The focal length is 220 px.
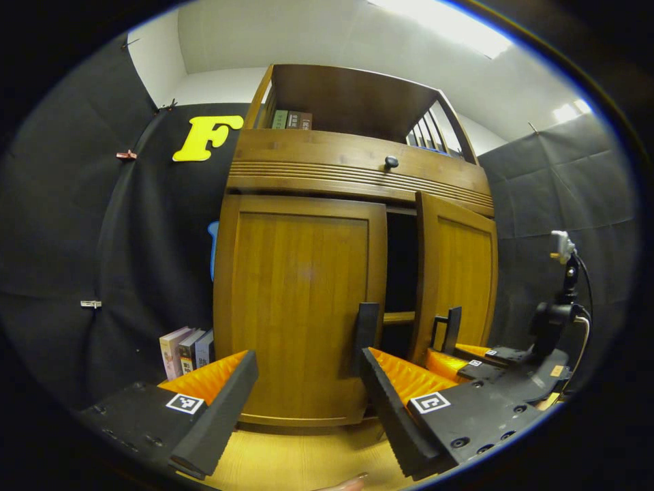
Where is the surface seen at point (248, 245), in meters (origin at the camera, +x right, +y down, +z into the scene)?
(-0.125, -0.001, 0.330)

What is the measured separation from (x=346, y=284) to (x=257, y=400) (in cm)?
30.8

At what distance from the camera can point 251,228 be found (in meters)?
0.333

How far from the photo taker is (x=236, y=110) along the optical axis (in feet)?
2.704

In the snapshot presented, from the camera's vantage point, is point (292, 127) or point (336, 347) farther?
point (292, 127)

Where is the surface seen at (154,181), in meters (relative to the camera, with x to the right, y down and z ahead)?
(-0.742, -0.327, 0.695)

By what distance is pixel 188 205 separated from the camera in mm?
736

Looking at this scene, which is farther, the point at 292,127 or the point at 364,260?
the point at 292,127

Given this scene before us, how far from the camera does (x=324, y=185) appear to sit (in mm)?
349

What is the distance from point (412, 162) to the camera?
0.385 meters

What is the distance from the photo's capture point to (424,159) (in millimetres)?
391

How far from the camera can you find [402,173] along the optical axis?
0.376 m

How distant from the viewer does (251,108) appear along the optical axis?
39.2 cm

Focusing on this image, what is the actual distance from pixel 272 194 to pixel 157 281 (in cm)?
71.6

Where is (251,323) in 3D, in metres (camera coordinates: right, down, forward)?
(-0.119, 0.143, 0.314)

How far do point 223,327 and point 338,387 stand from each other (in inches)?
9.34

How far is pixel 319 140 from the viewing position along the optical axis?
1.208 feet

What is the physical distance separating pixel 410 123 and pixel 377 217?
71.2 cm

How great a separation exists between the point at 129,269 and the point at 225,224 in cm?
73.0

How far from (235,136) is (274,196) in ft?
2.406
